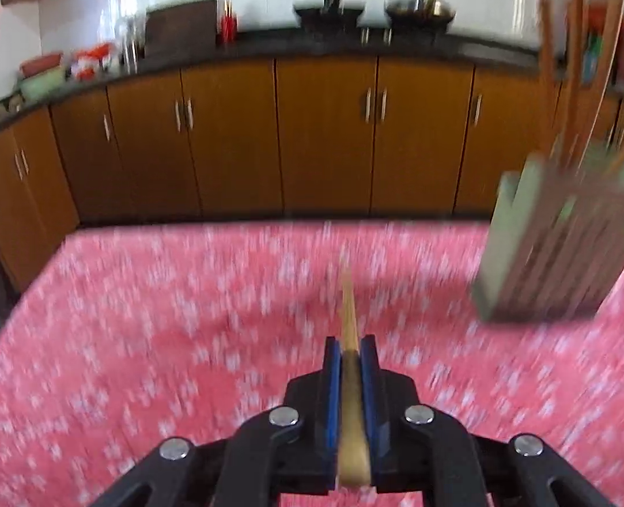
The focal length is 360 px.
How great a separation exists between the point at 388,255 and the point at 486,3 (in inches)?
72.22

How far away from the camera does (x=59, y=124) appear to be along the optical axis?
1.305 meters

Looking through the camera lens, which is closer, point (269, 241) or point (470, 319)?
point (470, 319)

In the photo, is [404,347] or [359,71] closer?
[404,347]

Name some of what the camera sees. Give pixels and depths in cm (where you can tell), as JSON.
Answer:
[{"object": "pale wooden chopstick", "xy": [348, 305]}, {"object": "pink flowered tablecloth", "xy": [120, 345], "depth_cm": 25.7}, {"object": "dark kitchen counter", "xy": [293, 40]}]

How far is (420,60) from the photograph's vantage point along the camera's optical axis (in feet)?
3.650

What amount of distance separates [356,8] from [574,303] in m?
1.404

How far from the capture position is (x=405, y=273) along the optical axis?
317 mm

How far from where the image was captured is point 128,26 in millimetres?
1422

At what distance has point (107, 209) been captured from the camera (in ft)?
5.171

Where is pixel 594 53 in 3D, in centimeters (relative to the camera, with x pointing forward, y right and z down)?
(120.9, 146.7, -110.4)

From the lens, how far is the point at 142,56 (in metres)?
1.567

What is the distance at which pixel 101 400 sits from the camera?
0.701 feet

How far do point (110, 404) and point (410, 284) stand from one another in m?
0.267

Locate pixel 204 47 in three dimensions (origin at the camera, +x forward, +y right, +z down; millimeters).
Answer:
(1520, -567, -1035)

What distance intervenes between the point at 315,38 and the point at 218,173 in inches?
27.49

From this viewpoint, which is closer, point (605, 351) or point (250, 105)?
point (605, 351)

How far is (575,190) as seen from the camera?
6.90 inches
